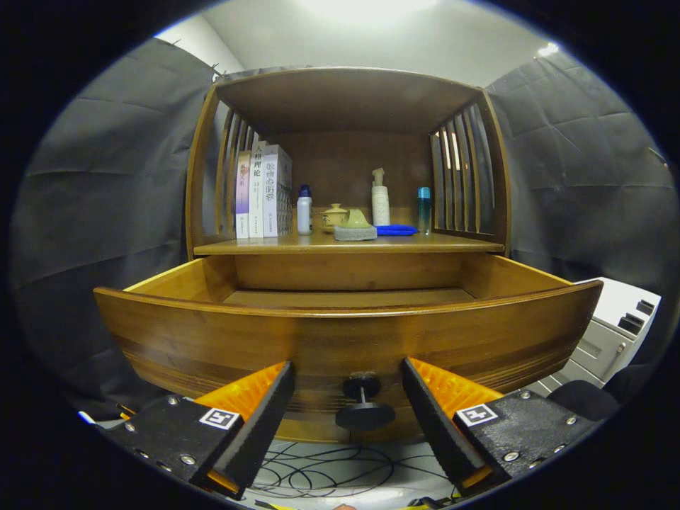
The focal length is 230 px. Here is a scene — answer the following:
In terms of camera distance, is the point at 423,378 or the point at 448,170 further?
the point at 448,170

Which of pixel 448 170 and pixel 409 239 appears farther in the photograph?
pixel 448 170

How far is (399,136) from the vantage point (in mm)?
632

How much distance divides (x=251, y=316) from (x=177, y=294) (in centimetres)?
20.7

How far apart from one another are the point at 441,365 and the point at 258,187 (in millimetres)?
520

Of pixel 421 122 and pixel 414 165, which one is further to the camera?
pixel 414 165

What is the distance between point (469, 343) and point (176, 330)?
226 mm

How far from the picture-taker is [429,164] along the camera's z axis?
64.6cm

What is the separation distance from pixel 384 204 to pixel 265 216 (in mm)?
297

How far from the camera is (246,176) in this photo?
482 mm

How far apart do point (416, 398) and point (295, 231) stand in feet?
2.045

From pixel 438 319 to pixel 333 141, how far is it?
68.0 cm

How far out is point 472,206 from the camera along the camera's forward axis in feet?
1.451

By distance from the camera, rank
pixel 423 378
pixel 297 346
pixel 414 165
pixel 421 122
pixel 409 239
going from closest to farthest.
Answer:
pixel 423 378
pixel 297 346
pixel 409 239
pixel 421 122
pixel 414 165

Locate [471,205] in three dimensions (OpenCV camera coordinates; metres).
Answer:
(0.291, -0.129, 0.447)

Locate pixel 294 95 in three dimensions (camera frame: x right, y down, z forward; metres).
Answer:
(-0.103, -0.408, 0.390)

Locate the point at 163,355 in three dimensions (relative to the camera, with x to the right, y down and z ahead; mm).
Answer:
(-164, 103, 146)

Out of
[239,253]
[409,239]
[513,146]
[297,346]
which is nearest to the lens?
[297,346]

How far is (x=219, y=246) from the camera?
0.349 metres

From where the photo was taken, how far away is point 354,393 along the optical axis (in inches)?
5.31

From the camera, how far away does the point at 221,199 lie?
1.403ft

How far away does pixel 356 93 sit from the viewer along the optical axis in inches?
15.34

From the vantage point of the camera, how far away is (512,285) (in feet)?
0.915
